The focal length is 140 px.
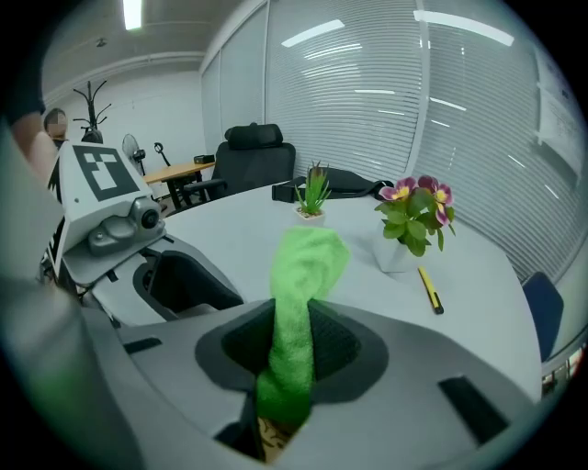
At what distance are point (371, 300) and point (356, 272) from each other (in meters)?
0.05

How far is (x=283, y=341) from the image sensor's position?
3.57 inches

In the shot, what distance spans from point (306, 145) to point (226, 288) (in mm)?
939

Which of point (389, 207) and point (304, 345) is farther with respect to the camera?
point (389, 207)

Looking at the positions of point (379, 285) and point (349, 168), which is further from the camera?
point (349, 168)

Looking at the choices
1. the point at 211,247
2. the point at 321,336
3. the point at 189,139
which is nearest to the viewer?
the point at 321,336

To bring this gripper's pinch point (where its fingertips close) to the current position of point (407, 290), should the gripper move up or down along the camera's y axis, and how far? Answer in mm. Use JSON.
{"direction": "down", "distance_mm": 35}

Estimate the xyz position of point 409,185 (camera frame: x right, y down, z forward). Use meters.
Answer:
(0.158, -0.065, 0.152)

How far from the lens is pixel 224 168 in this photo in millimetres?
829

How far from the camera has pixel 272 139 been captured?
0.81 metres

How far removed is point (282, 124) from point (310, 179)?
0.95 m

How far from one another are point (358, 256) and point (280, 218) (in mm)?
190

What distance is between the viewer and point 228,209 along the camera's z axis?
35.9 centimetres

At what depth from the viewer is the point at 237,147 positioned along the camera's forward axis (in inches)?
31.16

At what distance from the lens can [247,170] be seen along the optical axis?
33.42 inches

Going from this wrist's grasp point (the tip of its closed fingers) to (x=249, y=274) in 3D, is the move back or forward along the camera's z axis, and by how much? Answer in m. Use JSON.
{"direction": "forward", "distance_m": 0.087}

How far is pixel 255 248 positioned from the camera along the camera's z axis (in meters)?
0.24

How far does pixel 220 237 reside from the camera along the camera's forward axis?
0.26 m

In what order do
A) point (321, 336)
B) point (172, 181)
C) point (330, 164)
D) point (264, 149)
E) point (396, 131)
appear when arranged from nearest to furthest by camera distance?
point (321, 336) < point (396, 131) < point (330, 164) < point (264, 149) < point (172, 181)

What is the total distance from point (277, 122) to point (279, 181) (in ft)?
1.64

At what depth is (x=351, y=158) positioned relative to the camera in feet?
2.14

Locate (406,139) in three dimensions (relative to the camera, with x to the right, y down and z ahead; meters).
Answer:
(0.485, -0.403, 0.431)

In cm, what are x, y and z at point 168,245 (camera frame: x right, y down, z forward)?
(-12.3, 1.2, 10.9)

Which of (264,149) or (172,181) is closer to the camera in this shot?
(264,149)

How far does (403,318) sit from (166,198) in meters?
3.66

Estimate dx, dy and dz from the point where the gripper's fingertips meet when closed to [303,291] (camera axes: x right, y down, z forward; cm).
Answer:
(1.5, -0.8, -0.4)

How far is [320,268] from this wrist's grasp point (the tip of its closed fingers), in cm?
3.9
